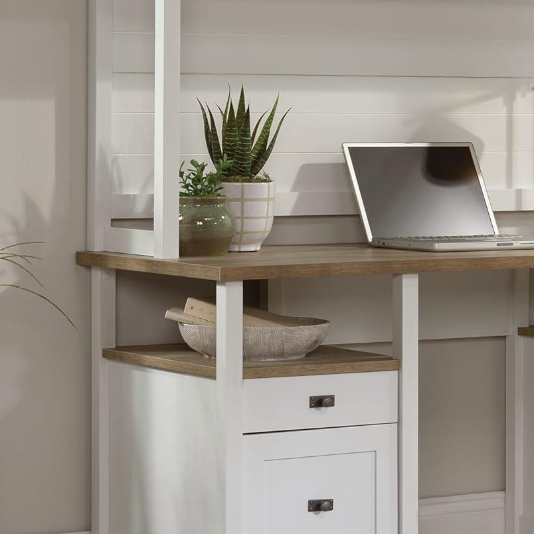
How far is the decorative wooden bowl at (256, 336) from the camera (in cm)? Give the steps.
Opposite edges: (166, 318), (329, 324)
Actual span ≈ 33.4 cm
Span in pixels = √((329 − 166)² + (324 − 318)²) = 163 px
Focal length ≈ 2630 px
Distance = focal length × actual span / span in pixels = 2630 × 33.4 / 163 = 538.9 cm
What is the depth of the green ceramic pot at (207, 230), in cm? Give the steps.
Opposite edges: (208, 196), (208, 256)
Actual span ≈ 12.8 cm
Span in pixels = 256 − 196 = 60 px
Distance = focal length × actual span / span in pixels = 2630 × 12.8 / 60 = 561.1 cm
